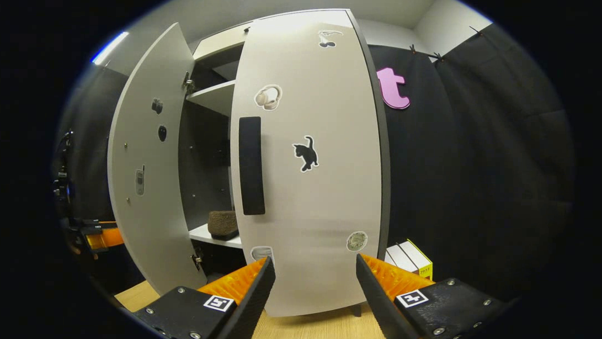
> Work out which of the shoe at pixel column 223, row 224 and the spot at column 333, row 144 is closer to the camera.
spot at column 333, row 144
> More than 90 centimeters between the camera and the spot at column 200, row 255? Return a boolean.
false
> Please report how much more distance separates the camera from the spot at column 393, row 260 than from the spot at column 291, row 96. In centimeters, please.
10.6
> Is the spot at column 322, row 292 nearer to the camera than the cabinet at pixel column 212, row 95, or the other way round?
spot at column 322, row 292
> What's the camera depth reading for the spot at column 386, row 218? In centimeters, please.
23.9
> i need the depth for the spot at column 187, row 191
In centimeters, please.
44.9
